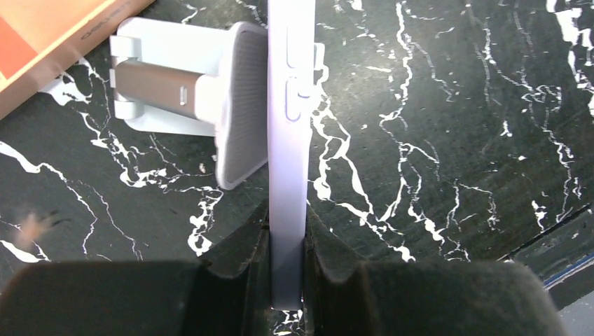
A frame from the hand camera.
please estimate depth for pixel (337, 112)
Roughly is fine.
Answer:
Pixel (337, 112) sits about 22 centimetres away.
What's the length of the vector from pixel (337, 112) to pixel (286, 300)? Roughly is fine.
Answer:
My estimate is 15 centimetres.
What's the camera depth reading for pixel (378, 138)? Roughly is fine.
Answer:
It's roughly 23 centimetres from the lens.
What depth does the camera see pixel (461, 186) at? Roughly is fine.
Answer:
The camera is 26 centimetres from pixel (461, 186).
What's the depth of pixel (472, 243) in this frame? Roughly is fine.
Answer:
Its depth is about 29 centimetres.
From this vantage point, how far off is pixel (179, 82)? Roughly is fine.
Answer:
14 centimetres, roughly.
Which of these is closer to the viewer: pixel (286, 300) or pixel (209, 185)?
Answer:
Closer: pixel (286, 300)
Could you work out the distance between pixel (209, 185) and pixel (472, 243)? Roughly is fine.
Answer:
That's roughly 25 centimetres.
